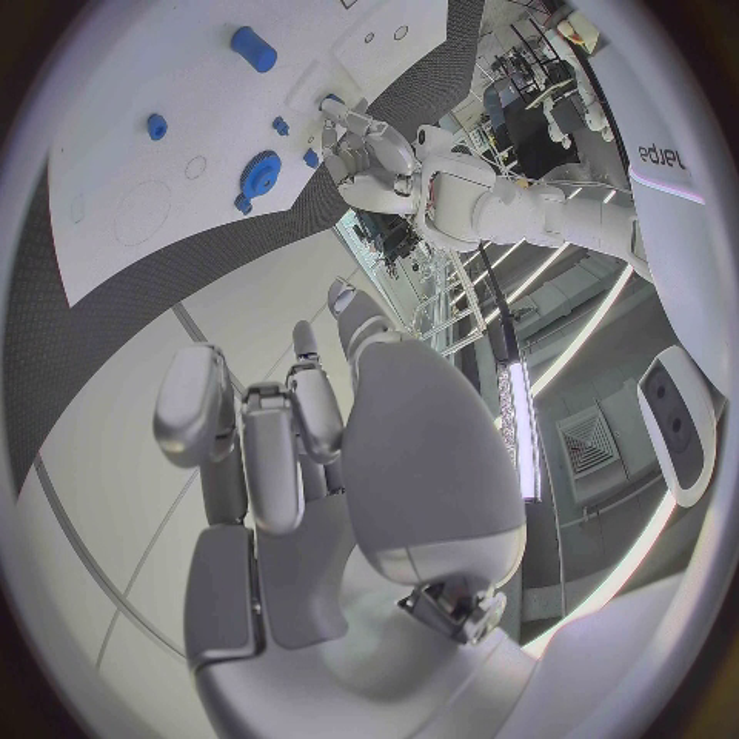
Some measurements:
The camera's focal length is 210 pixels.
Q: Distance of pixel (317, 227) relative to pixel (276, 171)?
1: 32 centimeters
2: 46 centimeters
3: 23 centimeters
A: 2: 46 centimeters
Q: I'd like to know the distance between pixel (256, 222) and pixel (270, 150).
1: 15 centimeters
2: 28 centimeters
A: 1: 15 centimeters
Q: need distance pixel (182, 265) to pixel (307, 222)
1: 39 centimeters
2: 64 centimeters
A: 1: 39 centimeters
